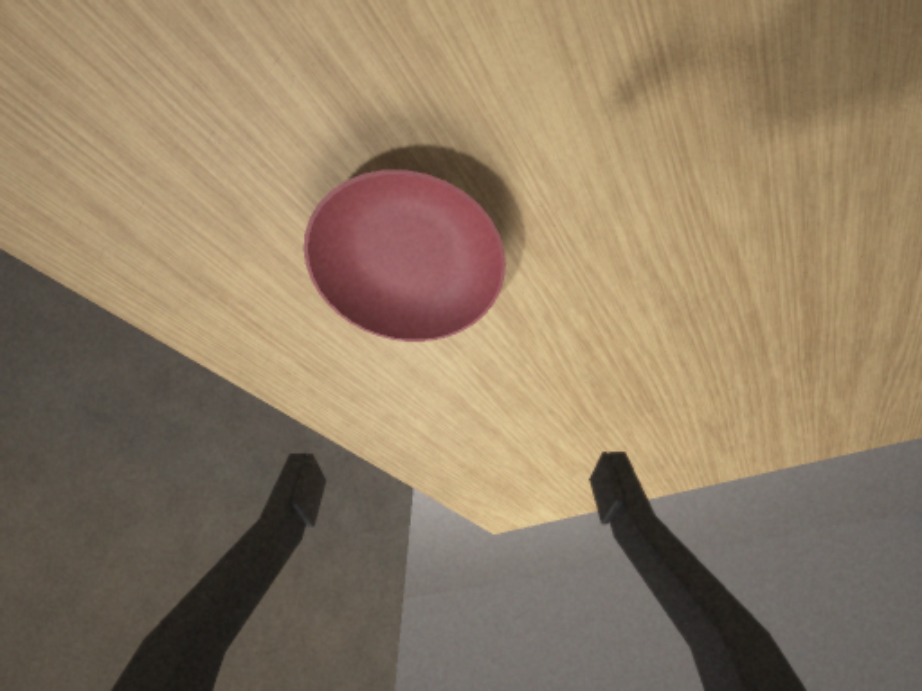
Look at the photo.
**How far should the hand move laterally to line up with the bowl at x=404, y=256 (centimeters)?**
Left by 4.3 cm

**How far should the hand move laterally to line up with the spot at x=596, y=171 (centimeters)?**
Right by 9.7 cm

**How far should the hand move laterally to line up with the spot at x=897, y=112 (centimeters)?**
Right by 27.7 cm

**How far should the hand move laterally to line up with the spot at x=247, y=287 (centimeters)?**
Left by 18.5 cm

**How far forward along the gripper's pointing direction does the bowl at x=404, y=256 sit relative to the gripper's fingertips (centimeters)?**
21.5 cm

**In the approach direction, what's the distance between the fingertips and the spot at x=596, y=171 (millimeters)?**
216 mm

